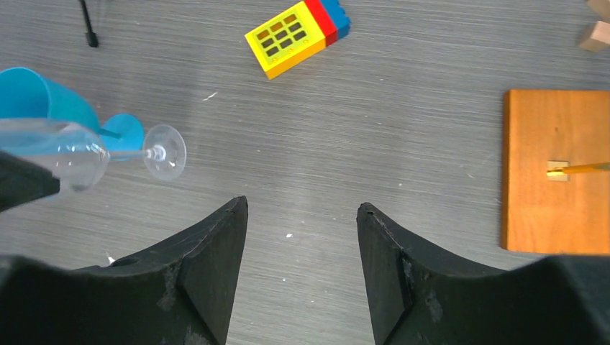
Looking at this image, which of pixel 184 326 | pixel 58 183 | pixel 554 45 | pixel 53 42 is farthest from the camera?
pixel 53 42

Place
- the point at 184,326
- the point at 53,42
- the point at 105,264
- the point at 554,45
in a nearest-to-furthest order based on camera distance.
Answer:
the point at 184,326 < the point at 554,45 < the point at 105,264 < the point at 53,42

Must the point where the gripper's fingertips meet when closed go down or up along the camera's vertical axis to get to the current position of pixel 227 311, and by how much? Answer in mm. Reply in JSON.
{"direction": "down", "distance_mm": 34}

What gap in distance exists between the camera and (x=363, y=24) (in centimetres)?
45.6

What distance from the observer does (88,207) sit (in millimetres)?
481

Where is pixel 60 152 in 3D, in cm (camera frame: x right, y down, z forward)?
(-19.6, -1.7, 24.4)

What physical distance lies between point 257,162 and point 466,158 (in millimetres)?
293

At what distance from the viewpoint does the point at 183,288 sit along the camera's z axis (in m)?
0.074

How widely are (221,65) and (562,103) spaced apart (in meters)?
0.473

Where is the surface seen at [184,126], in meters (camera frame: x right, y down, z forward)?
(-0.187, -0.072, 0.474)

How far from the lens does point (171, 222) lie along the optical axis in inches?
18.30

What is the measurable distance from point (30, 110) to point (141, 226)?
0.202m

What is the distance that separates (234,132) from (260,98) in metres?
0.064

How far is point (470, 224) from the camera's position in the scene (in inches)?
16.52

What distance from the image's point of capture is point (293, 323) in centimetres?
43.5

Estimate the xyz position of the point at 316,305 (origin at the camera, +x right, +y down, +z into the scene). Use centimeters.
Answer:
(1.3, 18.5, 43.4)

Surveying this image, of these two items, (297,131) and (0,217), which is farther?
(0,217)

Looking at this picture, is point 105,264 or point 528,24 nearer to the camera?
point 528,24

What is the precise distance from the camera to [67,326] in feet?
0.142

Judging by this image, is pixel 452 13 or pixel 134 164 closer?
pixel 452 13

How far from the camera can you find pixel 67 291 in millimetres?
43

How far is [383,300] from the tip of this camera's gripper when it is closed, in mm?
62

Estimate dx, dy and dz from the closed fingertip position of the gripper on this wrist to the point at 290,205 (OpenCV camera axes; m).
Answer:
(-0.020, 0.030, 0.298)

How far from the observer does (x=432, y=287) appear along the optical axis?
0.061 metres

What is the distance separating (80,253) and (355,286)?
0.423 m

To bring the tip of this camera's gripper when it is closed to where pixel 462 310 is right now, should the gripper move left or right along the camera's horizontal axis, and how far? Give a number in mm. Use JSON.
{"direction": "right", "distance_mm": 30}
